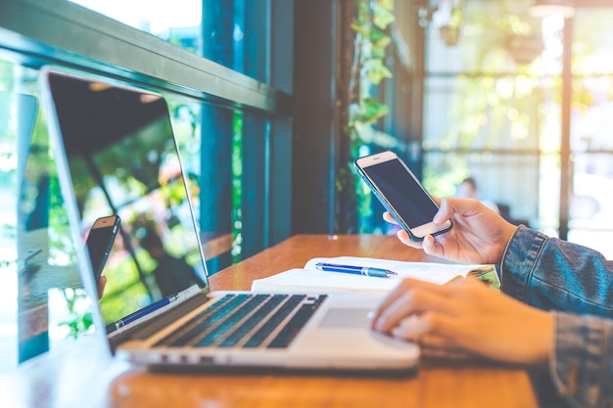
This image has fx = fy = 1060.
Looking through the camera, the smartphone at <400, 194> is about 52.7 in away.
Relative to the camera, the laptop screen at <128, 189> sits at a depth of 38.5 in.
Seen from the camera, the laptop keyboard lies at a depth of 37.0 in.
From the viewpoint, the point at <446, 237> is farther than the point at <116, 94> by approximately 13.6 in.
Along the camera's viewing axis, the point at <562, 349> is 33.3 in out.
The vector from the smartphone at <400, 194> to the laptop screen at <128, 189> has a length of 18.0 in.
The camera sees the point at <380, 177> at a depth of 53.3 in.
